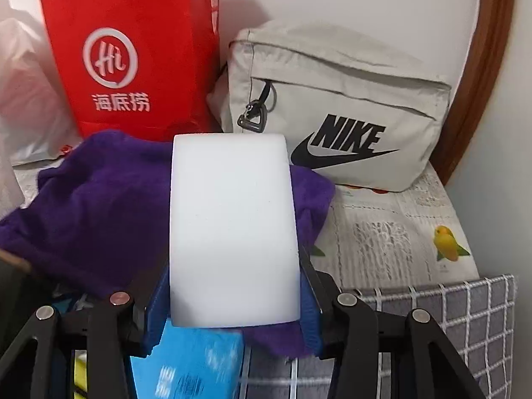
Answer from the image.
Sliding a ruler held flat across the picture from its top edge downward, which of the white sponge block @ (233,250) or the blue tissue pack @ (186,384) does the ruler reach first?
the white sponge block

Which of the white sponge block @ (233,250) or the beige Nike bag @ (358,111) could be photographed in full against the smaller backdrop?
the white sponge block

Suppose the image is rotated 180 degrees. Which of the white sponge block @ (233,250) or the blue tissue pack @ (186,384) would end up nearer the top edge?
the blue tissue pack

